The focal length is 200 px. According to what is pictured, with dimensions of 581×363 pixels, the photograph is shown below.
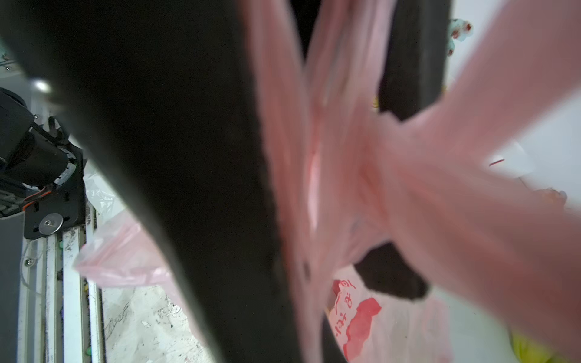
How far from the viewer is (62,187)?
319 millimetres

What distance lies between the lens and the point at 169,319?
10.69 inches

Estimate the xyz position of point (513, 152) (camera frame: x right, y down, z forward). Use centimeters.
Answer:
(38.4, -4.6, 35.1)

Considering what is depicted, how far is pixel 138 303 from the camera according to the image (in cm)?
27.5

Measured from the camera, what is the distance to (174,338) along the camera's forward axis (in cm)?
26.4

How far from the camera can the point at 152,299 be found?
0.278m

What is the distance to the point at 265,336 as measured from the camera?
47 millimetres

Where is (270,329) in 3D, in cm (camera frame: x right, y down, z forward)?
(-0.5, 3.2, 4.7)

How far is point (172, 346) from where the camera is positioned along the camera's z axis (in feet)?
0.858

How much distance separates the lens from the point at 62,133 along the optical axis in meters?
0.354

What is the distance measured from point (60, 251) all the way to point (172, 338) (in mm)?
210

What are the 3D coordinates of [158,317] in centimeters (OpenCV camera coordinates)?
(-17.9, 17.1, 27.1)

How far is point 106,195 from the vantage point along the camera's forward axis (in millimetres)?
265
